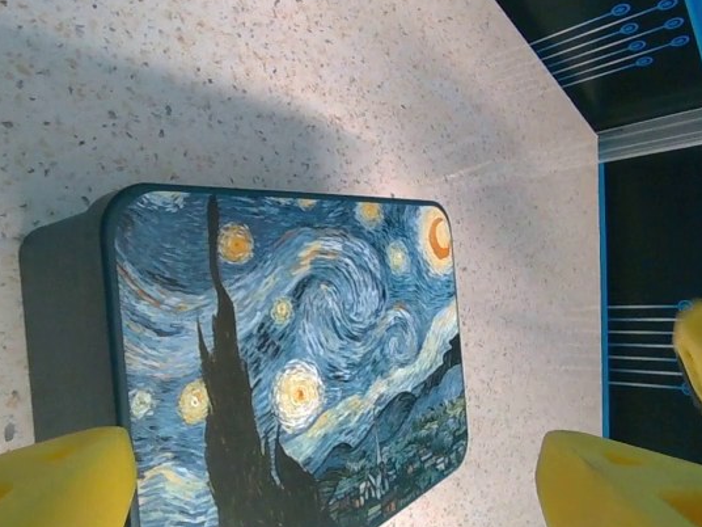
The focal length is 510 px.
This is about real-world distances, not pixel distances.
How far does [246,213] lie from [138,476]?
7.9 centimetres

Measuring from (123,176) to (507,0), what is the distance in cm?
50.0

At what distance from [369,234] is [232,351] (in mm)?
79

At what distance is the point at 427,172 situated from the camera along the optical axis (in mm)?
390

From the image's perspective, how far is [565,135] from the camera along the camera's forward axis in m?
0.657

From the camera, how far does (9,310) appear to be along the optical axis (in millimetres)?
169

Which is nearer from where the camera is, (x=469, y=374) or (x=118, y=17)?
(x=118, y=17)

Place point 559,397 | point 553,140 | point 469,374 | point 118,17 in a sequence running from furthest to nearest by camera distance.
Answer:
1. point 553,140
2. point 559,397
3. point 469,374
4. point 118,17

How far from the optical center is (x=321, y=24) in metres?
0.308

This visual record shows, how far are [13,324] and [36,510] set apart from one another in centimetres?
13.1

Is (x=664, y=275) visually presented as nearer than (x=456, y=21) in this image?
No

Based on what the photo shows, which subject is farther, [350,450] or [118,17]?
[118,17]

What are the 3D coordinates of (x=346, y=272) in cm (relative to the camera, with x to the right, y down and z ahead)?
(-0.2, 0.3, 19.1)

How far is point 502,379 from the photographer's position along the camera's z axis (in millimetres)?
463

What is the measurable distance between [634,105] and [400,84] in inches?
20.62

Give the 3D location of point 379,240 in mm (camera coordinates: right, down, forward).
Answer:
(11, -9, 208)

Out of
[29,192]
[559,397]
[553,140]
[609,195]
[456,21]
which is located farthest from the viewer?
[609,195]

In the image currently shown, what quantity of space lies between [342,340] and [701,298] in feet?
2.330

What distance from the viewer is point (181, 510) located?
0.133m

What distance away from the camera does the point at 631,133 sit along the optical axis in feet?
2.567

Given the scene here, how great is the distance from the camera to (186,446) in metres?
0.135

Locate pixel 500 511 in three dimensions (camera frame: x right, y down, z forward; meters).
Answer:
(0.129, 0.214, 0.441)

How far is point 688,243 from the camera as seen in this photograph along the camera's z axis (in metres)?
0.735
